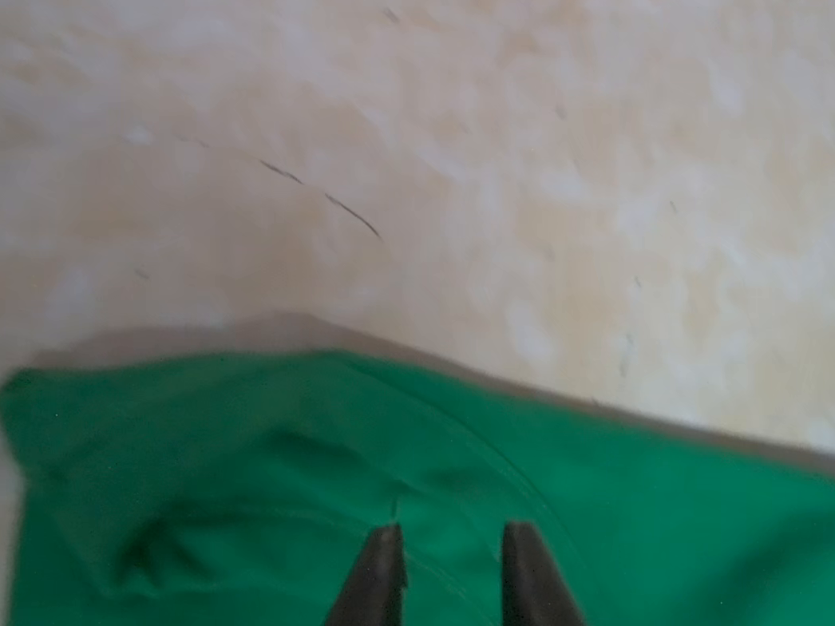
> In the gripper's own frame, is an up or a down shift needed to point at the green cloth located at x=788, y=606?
In the end effector's frame, pointing straight at the green cloth located at x=788, y=606 requires the gripper to move down.
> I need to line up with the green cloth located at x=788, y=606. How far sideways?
0.12 m right to line up with the green cloth located at x=788, y=606.
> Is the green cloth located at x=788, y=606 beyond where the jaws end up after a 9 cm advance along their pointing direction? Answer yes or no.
no
